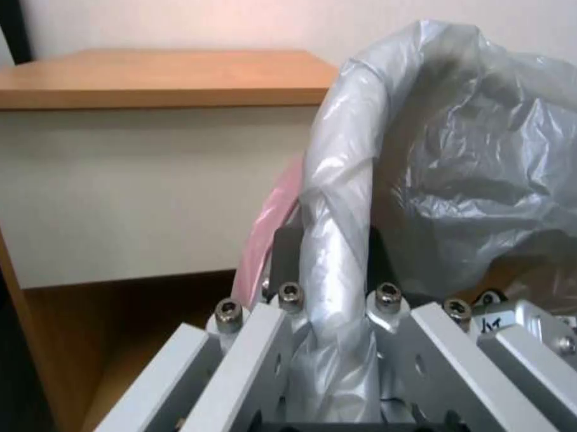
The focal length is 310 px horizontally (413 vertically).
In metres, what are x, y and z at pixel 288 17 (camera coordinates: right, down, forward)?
(0.001, -0.282, 0.583)

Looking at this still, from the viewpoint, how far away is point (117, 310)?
57.2cm

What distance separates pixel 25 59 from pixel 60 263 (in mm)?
373

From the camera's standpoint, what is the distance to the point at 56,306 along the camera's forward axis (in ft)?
1.316

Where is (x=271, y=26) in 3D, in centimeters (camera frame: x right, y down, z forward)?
(-3.1, -27.0, 58.4)

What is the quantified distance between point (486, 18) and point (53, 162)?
768mm

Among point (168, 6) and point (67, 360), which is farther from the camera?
point (168, 6)

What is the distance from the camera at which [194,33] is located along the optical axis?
0.572m

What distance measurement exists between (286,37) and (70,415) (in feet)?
1.882

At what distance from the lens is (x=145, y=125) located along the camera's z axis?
0.288 meters

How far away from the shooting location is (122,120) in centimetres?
28.3

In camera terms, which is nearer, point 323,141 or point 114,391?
point 323,141

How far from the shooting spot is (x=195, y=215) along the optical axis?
0.328 meters

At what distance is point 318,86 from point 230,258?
170mm

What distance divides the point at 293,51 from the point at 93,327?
496 mm

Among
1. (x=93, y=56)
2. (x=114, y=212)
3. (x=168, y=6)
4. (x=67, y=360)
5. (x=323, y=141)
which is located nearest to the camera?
(x=323, y=141)

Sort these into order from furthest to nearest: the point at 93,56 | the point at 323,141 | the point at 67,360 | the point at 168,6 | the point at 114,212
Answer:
the point at 168,6
the point at 93,56
the point at 67,360
the point at 114,212
the point at 323,141

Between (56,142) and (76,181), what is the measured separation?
0.101 feet

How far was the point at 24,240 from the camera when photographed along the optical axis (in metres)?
0.314

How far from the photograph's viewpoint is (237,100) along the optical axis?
278mm

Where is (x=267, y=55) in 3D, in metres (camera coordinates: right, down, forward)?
(-0.035, -0.202, 0.516)

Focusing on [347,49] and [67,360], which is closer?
[67,360]

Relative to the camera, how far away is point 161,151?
30.0 centimetres
